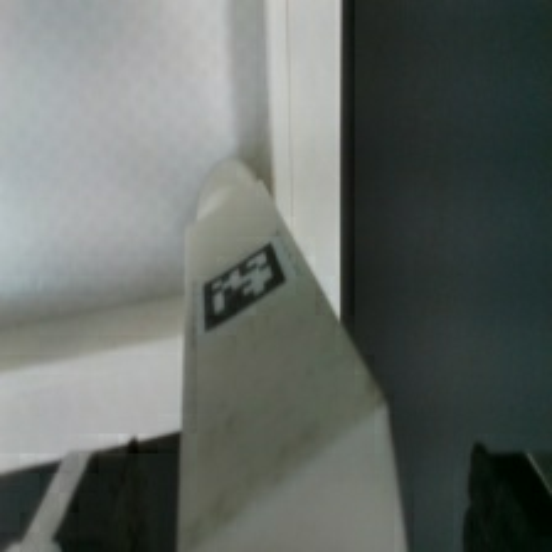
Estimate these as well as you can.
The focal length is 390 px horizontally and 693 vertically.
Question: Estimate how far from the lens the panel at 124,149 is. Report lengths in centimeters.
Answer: ~17.6 cm.

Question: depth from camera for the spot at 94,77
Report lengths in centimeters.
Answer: ~16.8 cm.

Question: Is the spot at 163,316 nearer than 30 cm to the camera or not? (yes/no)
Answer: Yes.

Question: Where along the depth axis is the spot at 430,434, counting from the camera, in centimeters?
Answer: ~23.6 cm.

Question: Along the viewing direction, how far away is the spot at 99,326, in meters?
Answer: ~0.181 m.

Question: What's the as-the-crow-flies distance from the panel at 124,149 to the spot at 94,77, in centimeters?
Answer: ~2.0 cm.

